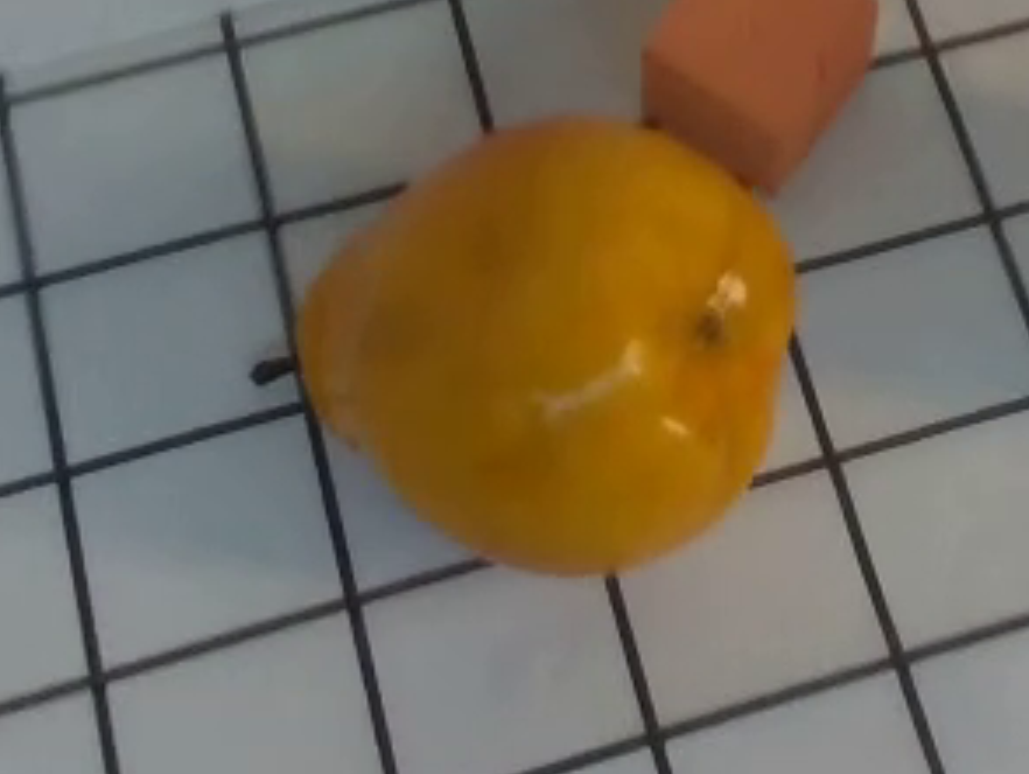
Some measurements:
Across, is the fruit bigger than 0.043 m?
Yes.
Is the fruit nearer to the camera than the small orange-red block, or the other way round? Reply in plain English.
That's the fruit.
How far are the fruit near (551, 337) and the small orange-red block near (761, 47) from each other? Reply in plain English.
Around 0.101 m.
